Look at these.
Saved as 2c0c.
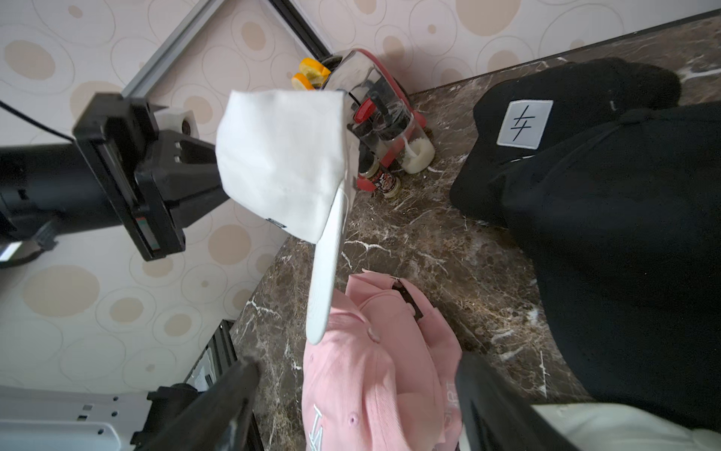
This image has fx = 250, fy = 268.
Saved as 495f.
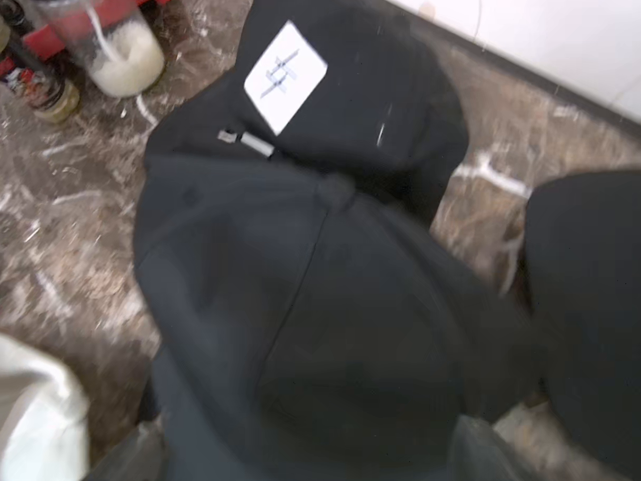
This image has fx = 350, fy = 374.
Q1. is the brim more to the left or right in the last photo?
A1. right

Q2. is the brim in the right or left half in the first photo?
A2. right

